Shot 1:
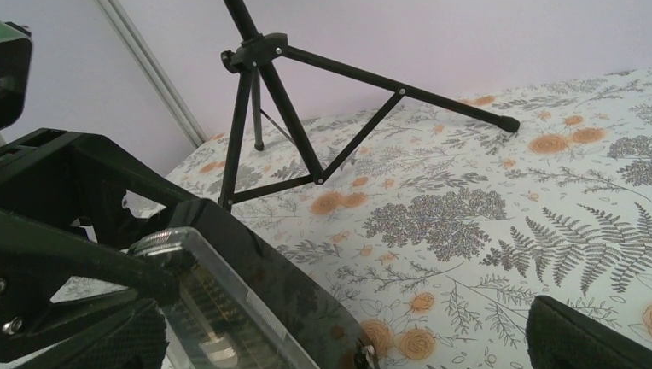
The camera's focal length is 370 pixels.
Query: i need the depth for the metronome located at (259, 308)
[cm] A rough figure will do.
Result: 18cm
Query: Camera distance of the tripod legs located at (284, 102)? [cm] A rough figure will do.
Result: 44cm
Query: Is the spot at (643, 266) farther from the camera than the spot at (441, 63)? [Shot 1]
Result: nope
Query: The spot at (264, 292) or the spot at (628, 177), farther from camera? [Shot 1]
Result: the spot at (628, 177)
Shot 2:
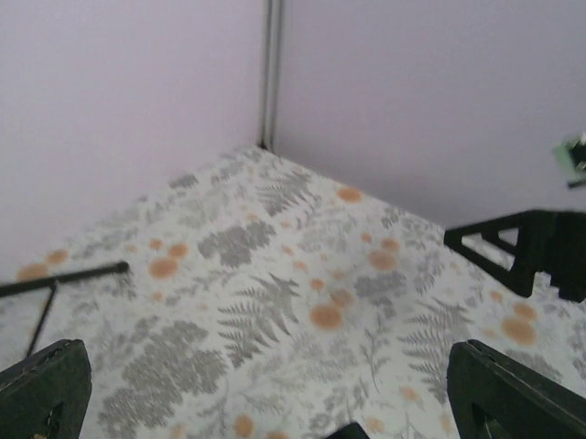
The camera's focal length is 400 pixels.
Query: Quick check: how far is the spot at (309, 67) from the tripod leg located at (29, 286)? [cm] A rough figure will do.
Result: 61cm
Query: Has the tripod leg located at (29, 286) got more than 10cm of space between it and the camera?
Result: yep
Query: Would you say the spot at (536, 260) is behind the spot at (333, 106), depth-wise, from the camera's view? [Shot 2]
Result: nope
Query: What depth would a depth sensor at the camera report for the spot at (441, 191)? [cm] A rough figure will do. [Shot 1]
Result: 42cm
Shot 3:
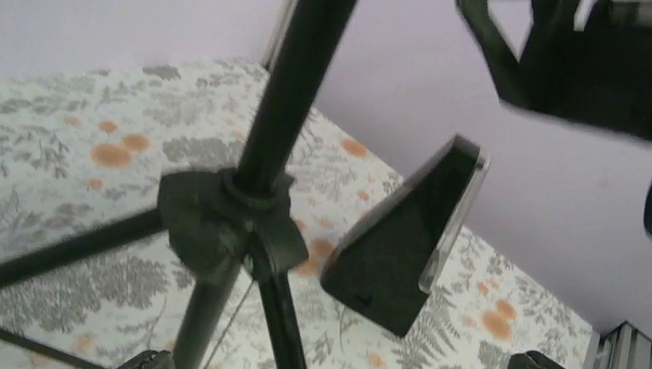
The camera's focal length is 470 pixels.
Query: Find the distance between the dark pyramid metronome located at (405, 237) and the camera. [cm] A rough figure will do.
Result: 43cm
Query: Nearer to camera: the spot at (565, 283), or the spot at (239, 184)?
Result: the spot at (239, 184)
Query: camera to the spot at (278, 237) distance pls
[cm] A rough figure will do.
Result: 19cm
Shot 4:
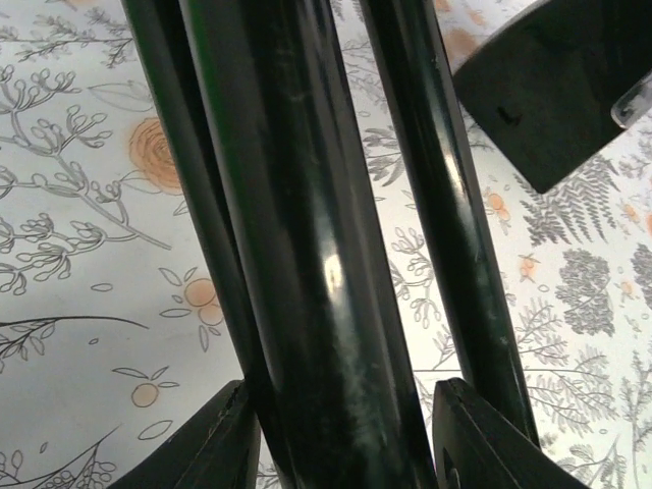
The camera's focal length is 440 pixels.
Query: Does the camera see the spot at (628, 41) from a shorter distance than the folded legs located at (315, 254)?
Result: nope
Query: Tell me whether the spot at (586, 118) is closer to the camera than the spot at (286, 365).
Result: nope
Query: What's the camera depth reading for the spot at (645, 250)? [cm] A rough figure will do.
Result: 33cm
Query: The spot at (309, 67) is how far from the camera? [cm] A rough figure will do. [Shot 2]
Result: 77cm
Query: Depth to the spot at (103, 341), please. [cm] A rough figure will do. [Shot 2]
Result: 46cm
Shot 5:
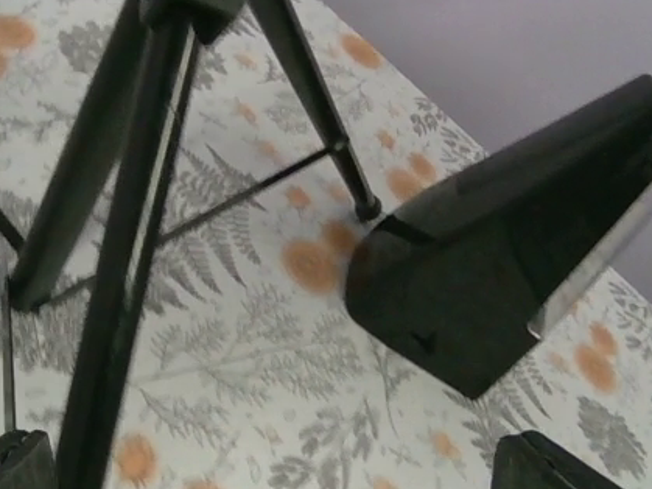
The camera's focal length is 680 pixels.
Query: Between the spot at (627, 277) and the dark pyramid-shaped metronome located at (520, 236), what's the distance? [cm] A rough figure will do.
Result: 40cm
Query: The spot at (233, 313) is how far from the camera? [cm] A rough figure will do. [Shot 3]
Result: 42cm
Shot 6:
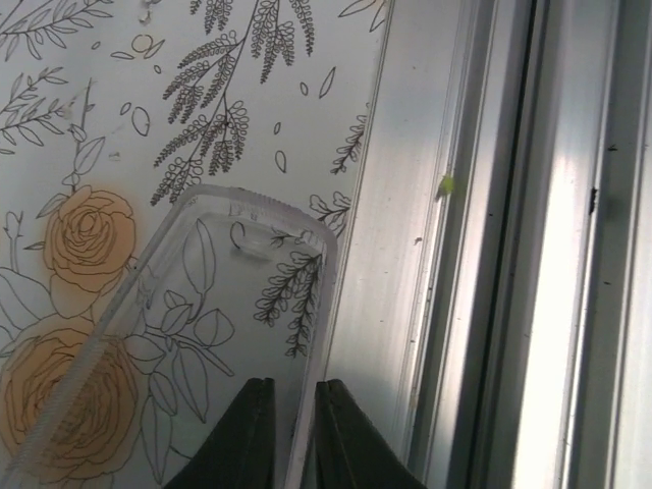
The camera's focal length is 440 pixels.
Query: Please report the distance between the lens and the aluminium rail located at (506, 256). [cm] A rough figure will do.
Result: 11cm
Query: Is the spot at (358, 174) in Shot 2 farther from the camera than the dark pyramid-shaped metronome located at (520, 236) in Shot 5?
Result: yep
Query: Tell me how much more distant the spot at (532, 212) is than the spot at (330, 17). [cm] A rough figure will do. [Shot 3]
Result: 55cm
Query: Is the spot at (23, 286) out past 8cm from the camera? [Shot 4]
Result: yep
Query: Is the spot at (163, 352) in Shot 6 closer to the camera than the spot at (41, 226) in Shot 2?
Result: yep
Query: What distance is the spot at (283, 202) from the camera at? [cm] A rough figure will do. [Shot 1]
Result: 54cm
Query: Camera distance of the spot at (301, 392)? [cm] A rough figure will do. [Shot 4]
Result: 7cm
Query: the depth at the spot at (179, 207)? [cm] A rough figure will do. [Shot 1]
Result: 18cm
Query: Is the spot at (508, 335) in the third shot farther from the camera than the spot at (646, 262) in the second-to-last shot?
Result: nope
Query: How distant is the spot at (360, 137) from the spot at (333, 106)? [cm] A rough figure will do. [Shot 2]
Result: 8cm
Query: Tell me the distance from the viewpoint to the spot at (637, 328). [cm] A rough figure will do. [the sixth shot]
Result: 10cm
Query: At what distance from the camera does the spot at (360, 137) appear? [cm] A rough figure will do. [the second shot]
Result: 78cm
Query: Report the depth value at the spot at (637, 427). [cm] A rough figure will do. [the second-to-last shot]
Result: 52cm
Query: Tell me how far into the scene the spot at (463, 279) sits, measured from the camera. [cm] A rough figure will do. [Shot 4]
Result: 9cm
